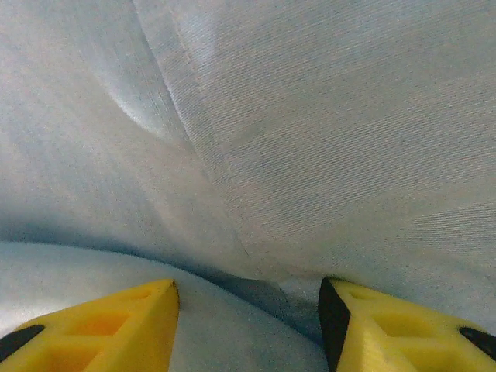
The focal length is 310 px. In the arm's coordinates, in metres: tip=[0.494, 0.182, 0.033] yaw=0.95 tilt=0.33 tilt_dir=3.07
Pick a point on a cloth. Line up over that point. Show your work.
Cloth: pixel (310, 116)
Where the gripper would land: (255, 280)
Offset right in the image ≈ 0.016 m
Offset up in the image ≈ 0.055 m
Image right, in the arm's axes = (cos(yaw), sin(yaw)) = (cos(0.95), sin(0.95)) = (0.582, 0.813)
Image up, in the arm's axes = (-sin(yaw), cos(yaw)) = (-0.813, 0.582)
Move = offset right × image right + offset up × image up = 0.016 × (0.582, 0.813) + 0.055 × (-0.813, 0.582) = (-0.035, 0.045) m
Target = tip + move = (0.494, 0.182) + (-0.035, 0.045) = (0.459, 0.227) m
Distance to move = √((-0.035)² + 0.045²) = 0.057 m
Lined up already (within 0.02 m)? 0.057 ≥ 0.02, so no
